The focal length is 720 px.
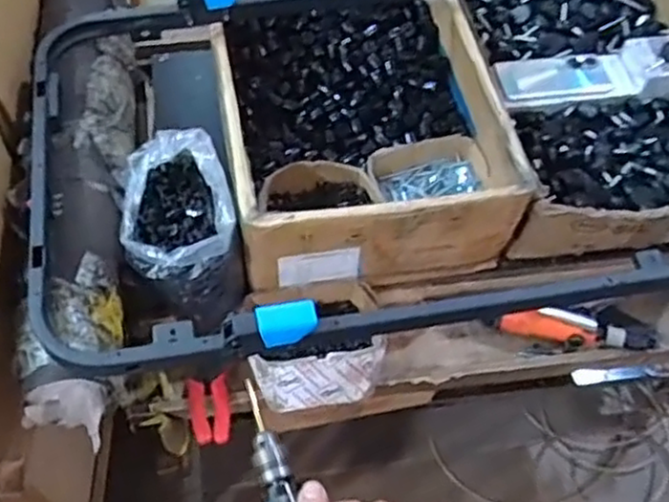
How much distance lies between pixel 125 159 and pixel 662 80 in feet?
2.524

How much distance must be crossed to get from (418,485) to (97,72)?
1.134 metres

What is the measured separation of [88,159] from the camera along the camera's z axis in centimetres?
82.4

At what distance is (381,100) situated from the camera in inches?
42.75

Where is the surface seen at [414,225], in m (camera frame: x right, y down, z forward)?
(0.091, -0.032, 0.855)

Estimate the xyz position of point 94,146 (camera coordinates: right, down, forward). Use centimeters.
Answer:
(-28.6, -12.4, 83.3)

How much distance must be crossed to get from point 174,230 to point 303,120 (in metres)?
0.341

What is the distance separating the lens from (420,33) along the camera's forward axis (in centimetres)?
110.0

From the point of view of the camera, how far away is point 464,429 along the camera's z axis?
5.212 feet

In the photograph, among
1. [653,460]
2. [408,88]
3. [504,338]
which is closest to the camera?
[504,338]

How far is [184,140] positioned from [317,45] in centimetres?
35.7

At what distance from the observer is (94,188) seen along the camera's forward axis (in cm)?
81.6

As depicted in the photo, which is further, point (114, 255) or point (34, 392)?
point (114, 255)

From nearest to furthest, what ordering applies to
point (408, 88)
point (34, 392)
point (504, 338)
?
1. point (34, 392)
2. point (504, 338)
3. point (408, 88)

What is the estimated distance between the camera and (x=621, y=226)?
3.034 feet

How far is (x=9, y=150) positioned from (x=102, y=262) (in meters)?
0.200

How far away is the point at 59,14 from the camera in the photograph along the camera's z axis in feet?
3.177

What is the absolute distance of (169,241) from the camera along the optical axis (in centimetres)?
83.4

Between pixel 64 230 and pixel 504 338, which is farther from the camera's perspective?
pixel 504 338

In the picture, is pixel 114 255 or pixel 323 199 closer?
pixel 114 255

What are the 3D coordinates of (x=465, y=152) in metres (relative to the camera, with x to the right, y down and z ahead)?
(0.183, -0.141, 1.033)

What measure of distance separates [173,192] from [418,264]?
12.72 inches

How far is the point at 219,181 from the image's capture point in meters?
0.853
